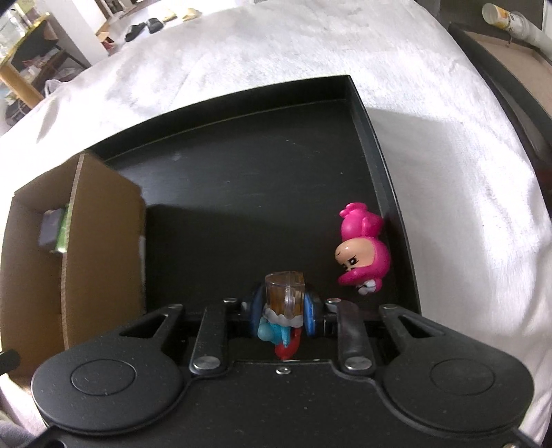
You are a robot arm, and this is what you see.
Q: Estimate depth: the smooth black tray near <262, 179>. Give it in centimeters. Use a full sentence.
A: The camera sees the smooth black tray near <262, 179> at a depth of 21.9 cm.
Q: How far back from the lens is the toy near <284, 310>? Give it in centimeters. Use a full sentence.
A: The camera sees the toy near <284, 310> at a depth of 11.9 cm.
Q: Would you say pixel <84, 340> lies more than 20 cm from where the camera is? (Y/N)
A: N
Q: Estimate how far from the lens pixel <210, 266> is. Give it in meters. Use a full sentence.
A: From where the picture was taken, pixel <210, 266> is about 0.202 m away.
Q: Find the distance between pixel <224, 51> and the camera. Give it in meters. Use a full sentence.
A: The camera sees pixel <224, 51> at a depth of 0.309 m.
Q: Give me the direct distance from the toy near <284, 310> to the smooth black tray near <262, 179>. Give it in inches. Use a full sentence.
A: Measured in 3D, the distance from the toy near <284, 310> to the smooth black tray near <262, 179> is 5.1 in.
